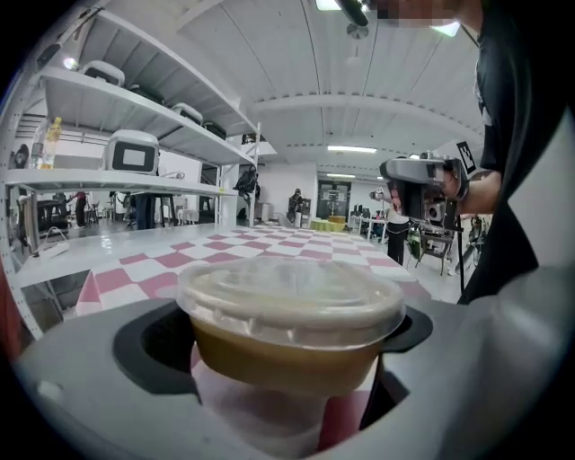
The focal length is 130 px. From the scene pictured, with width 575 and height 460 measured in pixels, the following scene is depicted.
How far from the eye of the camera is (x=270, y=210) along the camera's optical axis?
574.9cm

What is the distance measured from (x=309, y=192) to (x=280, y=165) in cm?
165.9

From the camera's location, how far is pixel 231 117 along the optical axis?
3.893 feet

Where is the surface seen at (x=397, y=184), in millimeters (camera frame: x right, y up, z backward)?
(179, 71, -181)

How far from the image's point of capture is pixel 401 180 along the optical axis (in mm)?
166

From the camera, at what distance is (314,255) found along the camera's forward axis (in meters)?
0.36

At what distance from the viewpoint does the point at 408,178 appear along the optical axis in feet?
0.51

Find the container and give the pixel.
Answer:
[292,315]

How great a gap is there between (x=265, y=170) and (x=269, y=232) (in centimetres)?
552.1

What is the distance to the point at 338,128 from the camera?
2.75 m

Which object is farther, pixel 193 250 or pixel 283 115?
pixel 283 115

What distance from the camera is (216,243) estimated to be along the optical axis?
15.89 inches

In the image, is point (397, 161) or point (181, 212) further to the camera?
point (181, 212)

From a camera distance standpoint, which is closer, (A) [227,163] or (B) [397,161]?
(B) [397,161]

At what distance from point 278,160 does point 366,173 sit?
388.6 cm

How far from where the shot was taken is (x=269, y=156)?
15.878 feet

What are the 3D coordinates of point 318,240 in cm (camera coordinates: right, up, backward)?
(12.6, -5.1, -55.1)

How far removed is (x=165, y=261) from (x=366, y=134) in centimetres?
420.8
